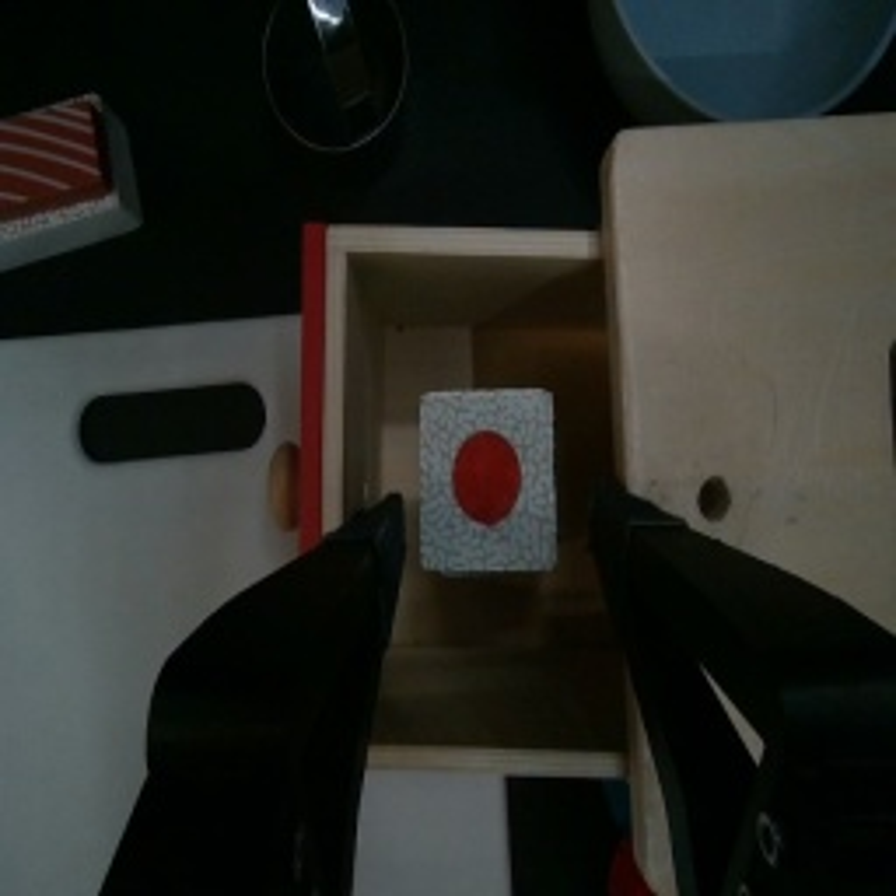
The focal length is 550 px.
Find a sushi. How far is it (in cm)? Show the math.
Position in the image: (488, 474)
Edges: (421, 481), (554, 481)
Size in the image = 554 - 421 = 133 px
Physical size: about 3.8 cm
Distance from the camera = focal length * physical size / size in the image = 550 * 3.8 / 133 = 15.7 cm
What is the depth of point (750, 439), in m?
0.147
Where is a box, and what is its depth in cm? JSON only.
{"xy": [754, 299], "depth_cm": 14.8}
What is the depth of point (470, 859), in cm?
24.9
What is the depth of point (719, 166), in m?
0.149
